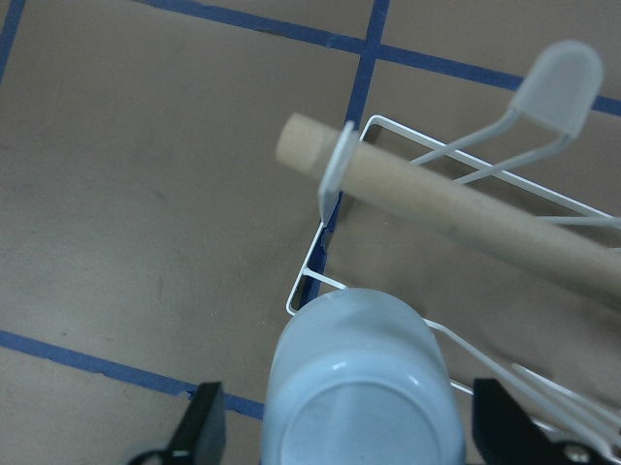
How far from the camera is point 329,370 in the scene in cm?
12.8

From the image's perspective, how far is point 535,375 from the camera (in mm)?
269

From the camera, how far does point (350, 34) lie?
0.285 metres

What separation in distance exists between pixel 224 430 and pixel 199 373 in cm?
13.8

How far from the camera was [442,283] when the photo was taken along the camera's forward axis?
275mm

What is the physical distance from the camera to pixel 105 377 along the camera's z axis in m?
0.282

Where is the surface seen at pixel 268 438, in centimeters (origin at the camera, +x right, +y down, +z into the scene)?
(-1.3, 5.9, 13.0)

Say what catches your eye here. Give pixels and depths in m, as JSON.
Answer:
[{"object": "wooden bar", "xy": [456, 207], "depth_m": 0.104}]

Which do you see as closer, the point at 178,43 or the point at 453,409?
the point at 453,409

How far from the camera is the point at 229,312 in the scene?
0.280m

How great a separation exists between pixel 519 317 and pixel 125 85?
286mm

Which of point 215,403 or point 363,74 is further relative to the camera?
point 363,74

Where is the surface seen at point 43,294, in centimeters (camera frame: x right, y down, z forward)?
(-17.1, 3.9, 28.6)

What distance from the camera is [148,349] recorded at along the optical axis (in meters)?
0.281

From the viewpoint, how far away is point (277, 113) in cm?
28.4

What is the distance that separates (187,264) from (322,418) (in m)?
0.180

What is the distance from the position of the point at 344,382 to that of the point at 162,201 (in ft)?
0.654
